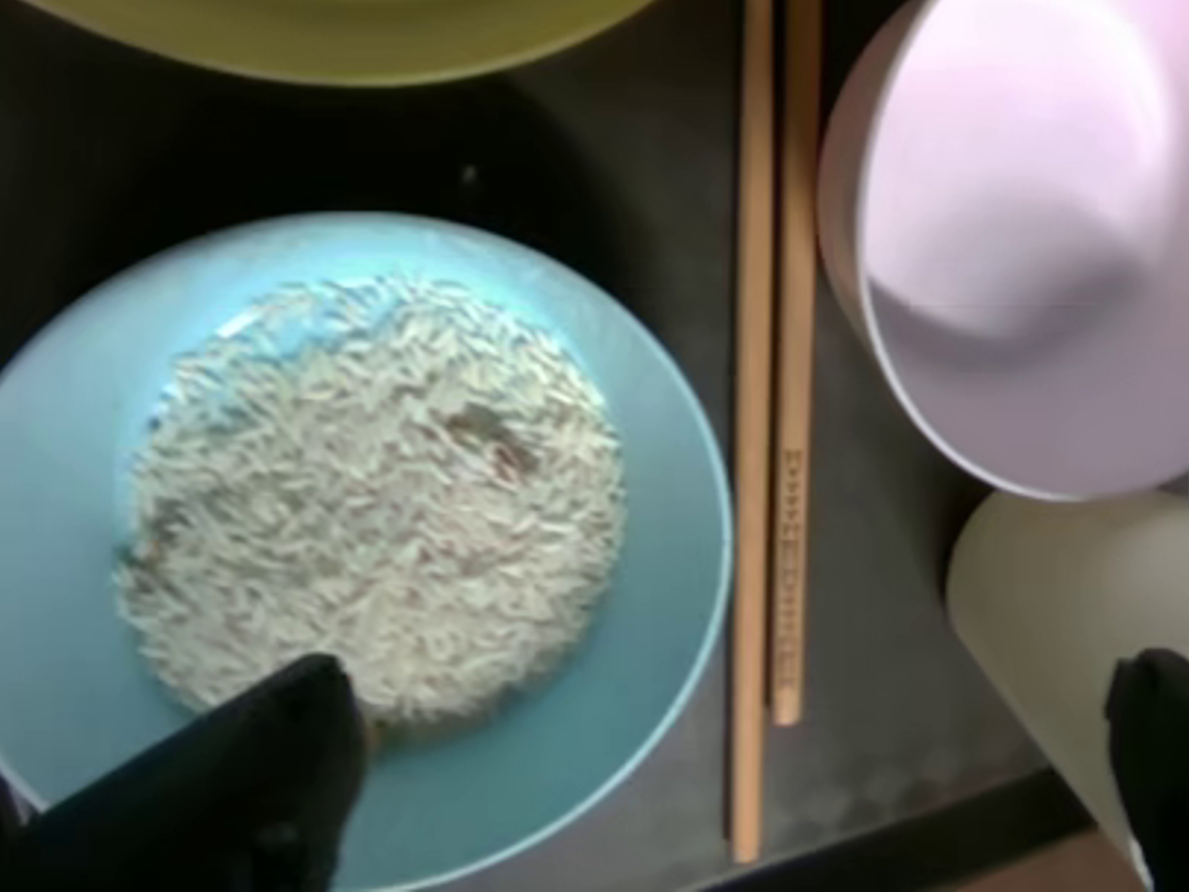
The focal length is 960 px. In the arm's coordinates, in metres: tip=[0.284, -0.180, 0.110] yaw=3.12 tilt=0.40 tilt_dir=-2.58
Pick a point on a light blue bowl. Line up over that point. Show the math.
Light blue bowl: at (60, 699)
Going straight down, the gripper lands at: (545, 403)
Gap right in the picture ≈ -0.088 m
Gap up in the picture ≈ -0.040 m
Picture right, in the arm's axes = (cos(yaw), sin(yaw)) = (cos(3.12), sin(3.12)) = (-1.000, 0.022)
Picture up, in the arm's axes = (-sin(yaw), cos(yaw)) = (-0.022, -1.000)
Move = gap right * picture right + gap up * picture up = -0.088 * (-1.000, 0.022) + (-0.040) * (-0.022, -1.000) = (0.089, 0.038) m
Target = tip + move = (0.284, -0.180) + (0.089, 0.038) = (0.373, -0.142) m
Distance to move = sqrt(0.089^2 + 0.038^2) = 0.097 m
Lined up to begin with (within 0.02 m)? 0.097 >= 0.02, so no
